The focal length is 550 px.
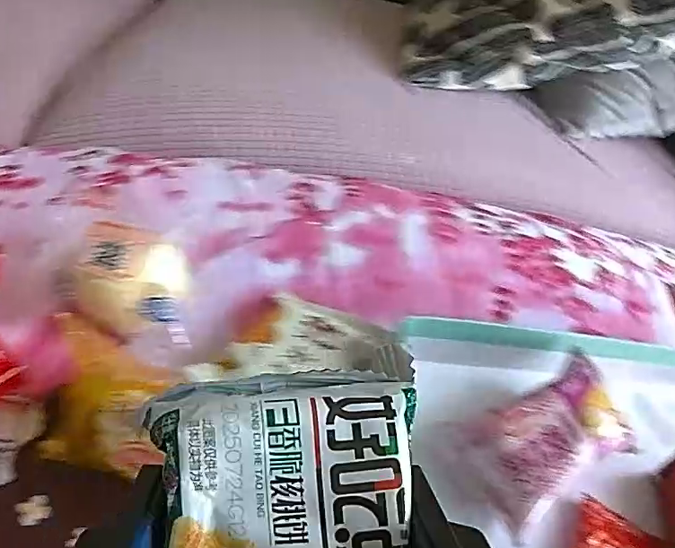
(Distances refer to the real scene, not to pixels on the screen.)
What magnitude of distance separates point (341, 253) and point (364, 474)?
24.0 cm

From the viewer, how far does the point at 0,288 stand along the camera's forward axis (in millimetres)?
258

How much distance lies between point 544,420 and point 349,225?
17.8cm

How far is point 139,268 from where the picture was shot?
24.1 cm

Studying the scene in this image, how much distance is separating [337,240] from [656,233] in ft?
1.110

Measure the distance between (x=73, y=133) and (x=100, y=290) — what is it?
240mm

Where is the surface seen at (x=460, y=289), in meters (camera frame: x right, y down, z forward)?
(0.075, 0.008, 0.331)

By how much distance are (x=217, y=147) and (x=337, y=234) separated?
13.6 centimetres

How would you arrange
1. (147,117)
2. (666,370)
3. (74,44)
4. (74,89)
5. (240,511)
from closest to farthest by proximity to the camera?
(240,511), (666,370), (147,117), (74,89), (74,44)

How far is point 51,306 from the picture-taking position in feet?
0.849

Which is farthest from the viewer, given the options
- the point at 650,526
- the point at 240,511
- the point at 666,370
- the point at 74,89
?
the point at 74,89

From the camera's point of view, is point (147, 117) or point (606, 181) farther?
point (606, 181)

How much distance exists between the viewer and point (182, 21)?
24.22 inches

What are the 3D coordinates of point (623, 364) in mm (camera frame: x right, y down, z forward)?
(175, 49, 299)

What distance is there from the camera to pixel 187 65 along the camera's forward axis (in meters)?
0.496

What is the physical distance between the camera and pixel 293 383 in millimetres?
108

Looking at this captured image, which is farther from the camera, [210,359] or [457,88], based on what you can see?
[457,88]

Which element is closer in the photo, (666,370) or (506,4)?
(666,370)

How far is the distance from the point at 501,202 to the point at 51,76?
471mm

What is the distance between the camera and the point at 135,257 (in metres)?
0.240

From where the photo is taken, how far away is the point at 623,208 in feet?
1.553

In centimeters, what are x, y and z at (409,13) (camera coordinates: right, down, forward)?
(8.9, -30.5, 58.9)

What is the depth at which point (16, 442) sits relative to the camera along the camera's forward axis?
203 mm
